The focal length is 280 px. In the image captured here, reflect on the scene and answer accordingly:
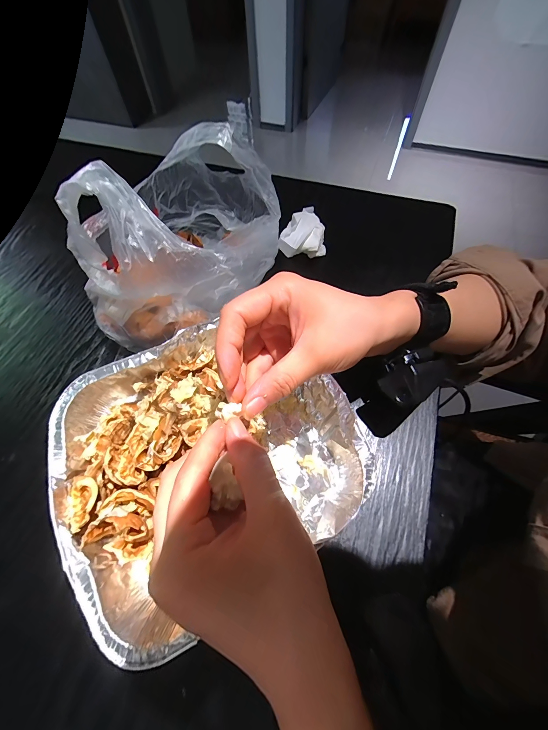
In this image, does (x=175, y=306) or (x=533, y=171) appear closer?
(x=175, y=306)

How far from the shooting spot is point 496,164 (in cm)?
165.1

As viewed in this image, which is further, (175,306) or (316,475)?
(175,306)

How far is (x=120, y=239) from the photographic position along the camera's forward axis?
197mm

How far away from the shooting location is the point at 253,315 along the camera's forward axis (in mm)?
167

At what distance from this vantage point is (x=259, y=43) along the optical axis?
1.669 m

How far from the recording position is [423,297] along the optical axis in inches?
8.49

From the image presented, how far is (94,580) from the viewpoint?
0.190 m

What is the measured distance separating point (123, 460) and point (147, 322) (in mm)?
130

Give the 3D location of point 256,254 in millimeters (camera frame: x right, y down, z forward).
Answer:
(-17, -106, 269)

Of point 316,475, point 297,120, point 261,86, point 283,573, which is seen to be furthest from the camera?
point 297,120

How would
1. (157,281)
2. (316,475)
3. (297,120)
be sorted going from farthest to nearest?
(297,120)
(316,475)
(157,281)

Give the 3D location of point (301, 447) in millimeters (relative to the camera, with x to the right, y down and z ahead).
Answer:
(25, 75, 256)

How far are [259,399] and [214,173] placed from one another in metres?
0.300

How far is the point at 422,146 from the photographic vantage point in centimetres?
170.6

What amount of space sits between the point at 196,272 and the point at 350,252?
0.230 metres

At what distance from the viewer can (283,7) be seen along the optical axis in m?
1.546

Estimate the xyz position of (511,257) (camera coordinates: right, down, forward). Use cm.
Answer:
(24.0, -10.9, 28.3)

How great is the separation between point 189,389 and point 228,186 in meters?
0.259

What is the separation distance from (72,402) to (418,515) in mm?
307

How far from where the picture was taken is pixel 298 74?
1.815 meters

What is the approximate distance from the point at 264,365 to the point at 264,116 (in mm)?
2453

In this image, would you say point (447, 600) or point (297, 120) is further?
point (297, 120)
